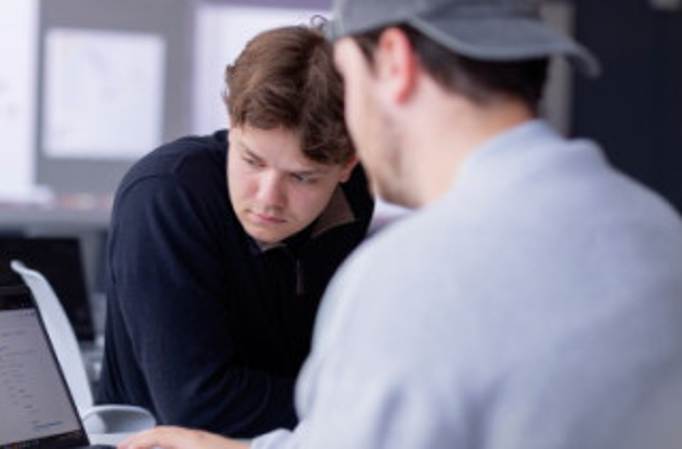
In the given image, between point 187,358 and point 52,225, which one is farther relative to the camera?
point 52,225

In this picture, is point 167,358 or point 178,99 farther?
point 178,99

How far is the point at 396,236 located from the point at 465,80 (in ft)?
0.87

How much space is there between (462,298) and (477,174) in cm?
21

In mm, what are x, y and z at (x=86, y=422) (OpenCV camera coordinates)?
(-434, 337, 2537)

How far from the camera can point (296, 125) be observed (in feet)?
8.17

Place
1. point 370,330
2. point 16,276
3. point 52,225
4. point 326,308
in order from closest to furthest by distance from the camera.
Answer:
point 370,330
point 326,308
point 16,276
point 52,225

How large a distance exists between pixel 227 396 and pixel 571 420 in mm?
1167

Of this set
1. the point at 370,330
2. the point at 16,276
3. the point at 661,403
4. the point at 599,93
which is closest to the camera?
the point at 661,403

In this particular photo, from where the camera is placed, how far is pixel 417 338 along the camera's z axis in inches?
49.7

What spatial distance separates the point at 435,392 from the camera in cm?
125

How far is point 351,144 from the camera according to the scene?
253cm

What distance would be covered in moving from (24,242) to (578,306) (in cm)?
310

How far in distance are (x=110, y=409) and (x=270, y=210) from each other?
43 centimetres

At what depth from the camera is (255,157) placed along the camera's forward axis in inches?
97.9

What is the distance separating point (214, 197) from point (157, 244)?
16cm

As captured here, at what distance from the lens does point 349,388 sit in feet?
4.19

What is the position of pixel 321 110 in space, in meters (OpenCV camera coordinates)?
(-0.03, -0.19, 2.50)

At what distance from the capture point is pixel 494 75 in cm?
153

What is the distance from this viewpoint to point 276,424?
2.41 meters

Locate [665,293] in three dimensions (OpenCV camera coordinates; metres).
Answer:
(0.29, 0.06, 1.36)

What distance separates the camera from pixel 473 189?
56.7 inches

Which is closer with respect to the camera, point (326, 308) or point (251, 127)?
point (326, 308)
